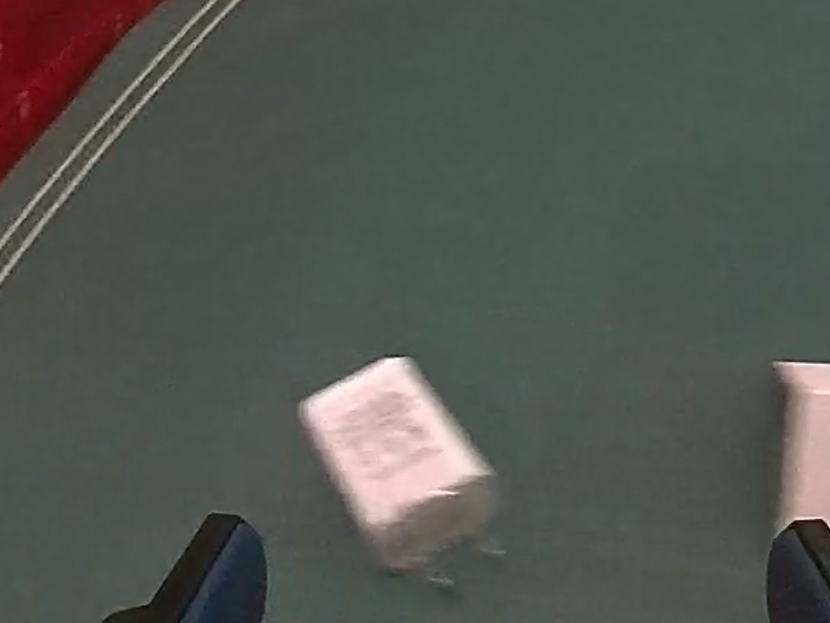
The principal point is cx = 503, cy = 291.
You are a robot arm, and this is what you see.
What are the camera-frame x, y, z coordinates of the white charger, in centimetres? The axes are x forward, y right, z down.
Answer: (18.2, -2.5, 3.5)
